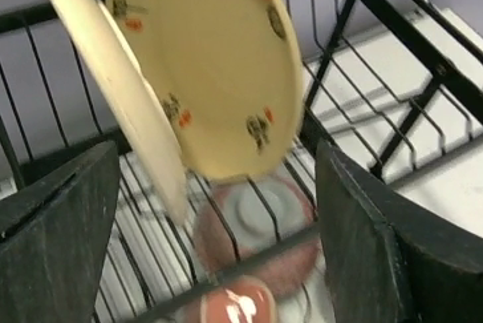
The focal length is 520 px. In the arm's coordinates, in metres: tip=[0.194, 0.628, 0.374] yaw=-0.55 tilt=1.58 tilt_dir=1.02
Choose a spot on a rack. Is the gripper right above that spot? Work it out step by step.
Rack: at (398, 130)
Going straight down, the gripper lands at: (198, 294)
Offset right in the image ≈ 0.148 m
Offset up in the image ≈ 0.154 m
Image right, in the arm's axes = (cos(yaw), sin(yaw)) = (cos(-0.55), sin(-0.55)) = (0.853, -0.523)
Image up, in the arm's axes = (-sin(yaw), cos(yaw)) = (0.523, 0.853)
Move = offset right · image right + offset up · image up = 0.148 · (0.853, -0.523) + 0.154 · (0.523, 0.853) = (0.207, 0.054) m
New position = tip + move = (0.194, 0.628) + (0.207, 0.054) = (0.401, 0.682) m
Length of the move = √(0.207² + 0.054²) = 0.214 m
Lined up (within 0.02 m)? 0.214 ≥ 0.02, so no
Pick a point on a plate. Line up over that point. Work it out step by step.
Plate: at (194, 4)
Going straight down, the gripper lands at: (198, 294)
Offset right in the image ≈ -0.012 m
Offset up in the image ≈ 0.138 m
Image right, in the arm's axes = (cos(yaw), sin(yaw)) = (cos(-0.55), sin(-0.55)) = (0.853, -0.523)
Image up, in the arm's axes = (-sin(yaw), cos(yaw)) = (0.523, 0.853)
Move = offset right · image right + offset up · image up = -0.012 · (0.853, -0.523) + 0.138 · (0.523, 0.853) = (0.062, 0.124) m
New position = tip + move = (0.194, 0.628) + (0.062, 0.124) = (0.256, 0.752) m
Length of the move = √(0.062² + 0.124²) = 0.139 m
Lined up to begin with (within 0.02 m)? 0.139 ≥ 0.02, so no
